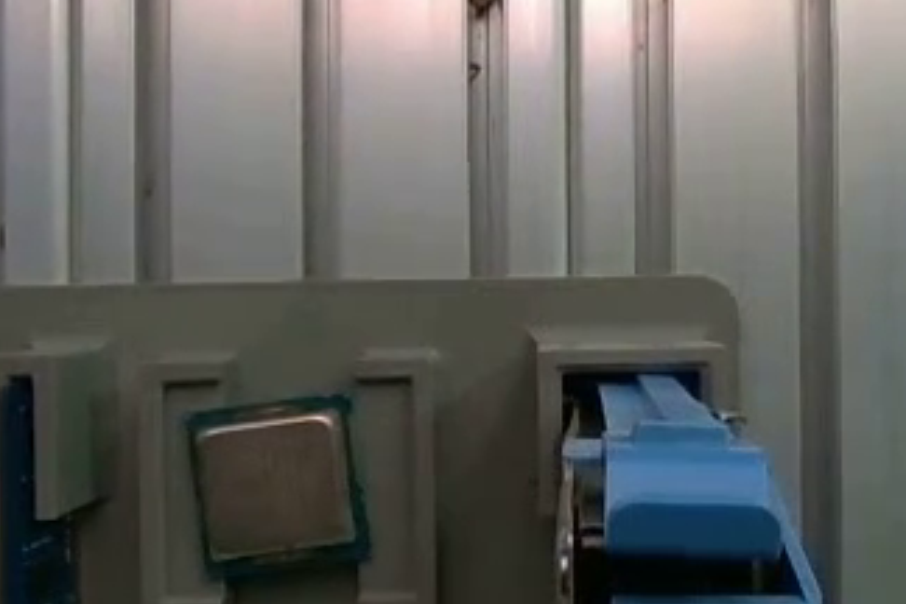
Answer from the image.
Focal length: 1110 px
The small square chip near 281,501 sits 24.5 cm from the camera.
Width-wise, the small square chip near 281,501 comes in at 3.4 cm.
